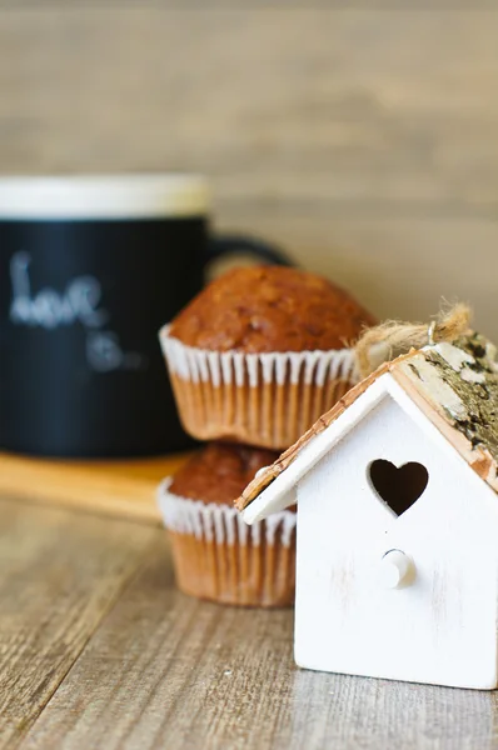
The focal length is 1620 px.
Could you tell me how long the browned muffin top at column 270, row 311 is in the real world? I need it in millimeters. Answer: The actual length of the browned muffin top at column 270, row 311 is close to 60 millimeters.
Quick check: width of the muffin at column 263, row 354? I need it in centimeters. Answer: For the muffin at column 263, row 354, the width is 6.4 centimeters.
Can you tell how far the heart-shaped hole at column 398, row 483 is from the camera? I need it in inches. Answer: Measured from the camera, the heart-shaped hole at column 398, row 483 is 19.0 inches away.
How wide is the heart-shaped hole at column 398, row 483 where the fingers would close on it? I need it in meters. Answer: Edge to edge, the heart-shaped hole at column 398, row 483 spans 0.017 meters.
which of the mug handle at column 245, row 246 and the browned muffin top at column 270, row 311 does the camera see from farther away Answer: When the mug handle at column 245, row 246 and the browned muffin top at column 270, row 311 are compared by camera distance, the farther is the mug handle.
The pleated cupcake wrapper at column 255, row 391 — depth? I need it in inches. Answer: Seen from the camera, the pleated cupcake wrapper at column 255, row 391 lies at a depth of 19.7 inches.
